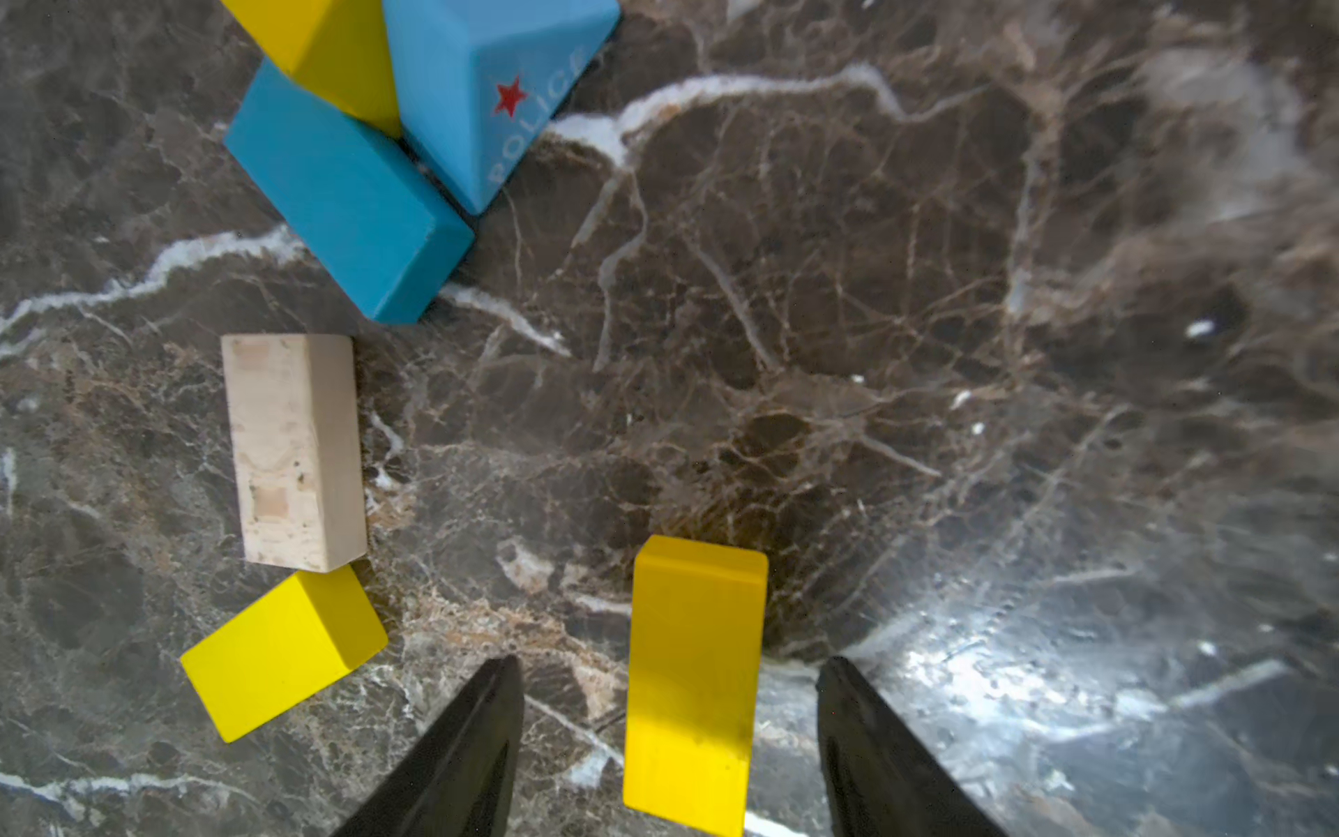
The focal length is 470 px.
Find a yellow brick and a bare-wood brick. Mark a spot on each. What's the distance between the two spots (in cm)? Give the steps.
Yellow brick: at (691, 681), depth: about 9.3 cm
Bare-wood brick: at (293, 453), depth: about 12.2 cm
Difference in the image plane: about 11.0 cm
Depth difference = 12.2 - 9.3 = 2.9 cm
Straight-line distance = sqrt(difference in the image plane^2 + depth difference^2) = sqrt(11.0^2 + 2.9^2) = 11.4 cm
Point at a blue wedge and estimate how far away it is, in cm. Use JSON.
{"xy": [494, 93], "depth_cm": 9.3}
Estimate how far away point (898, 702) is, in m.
0.106
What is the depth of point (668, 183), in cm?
10.5
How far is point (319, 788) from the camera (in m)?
0.157
